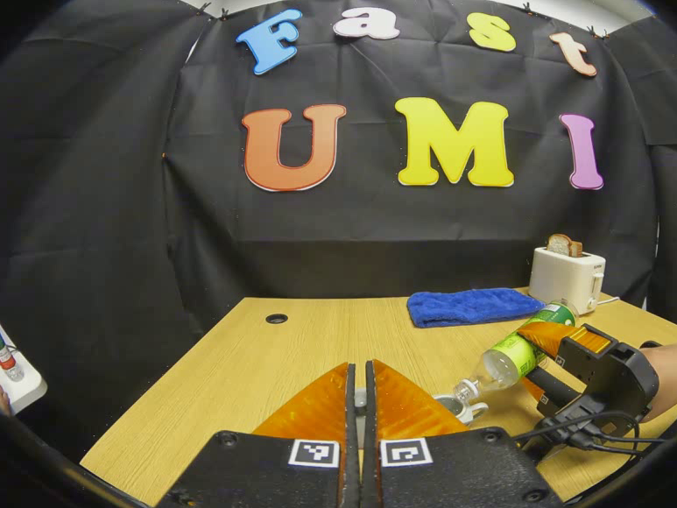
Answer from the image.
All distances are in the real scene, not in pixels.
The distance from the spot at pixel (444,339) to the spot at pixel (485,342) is 8.3 centimetres.
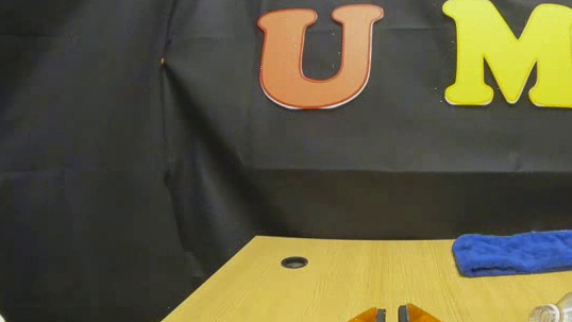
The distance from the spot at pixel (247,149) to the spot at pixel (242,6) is 43.7 centimetres.
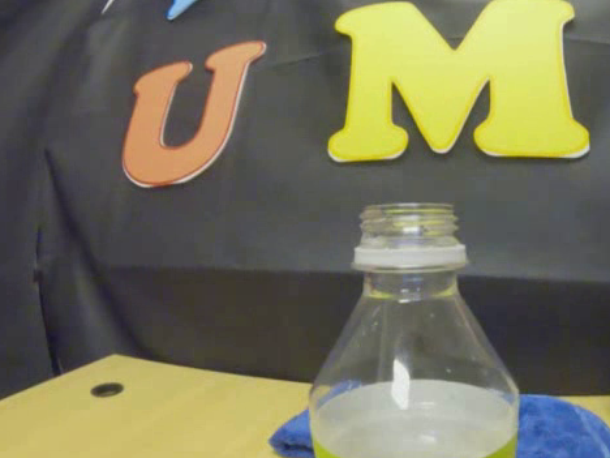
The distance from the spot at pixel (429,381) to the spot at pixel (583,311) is 44.8 centimetres.
